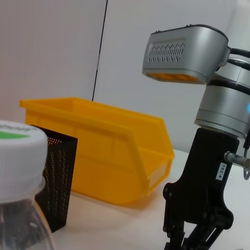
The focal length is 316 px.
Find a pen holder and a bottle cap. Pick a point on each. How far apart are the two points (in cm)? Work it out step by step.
Pen holder: at (59, 174), depth ≈ 35.2 cm
Bottle cap: at (15, 151), depth ≈ 9.8 cm
Difference in the image plane ≈ 8.2 cm
Depth difference = 35.2 − 9.8 = 25.4 cm
Distance = √(difference in the image plane² + depth difference²) = √(8.2² + 25.4²) = 26.7 cm
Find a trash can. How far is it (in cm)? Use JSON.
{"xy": [104, 151], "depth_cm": 45.0}
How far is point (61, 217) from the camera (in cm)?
37.6
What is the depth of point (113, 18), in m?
0.856
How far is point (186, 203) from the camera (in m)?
0.309
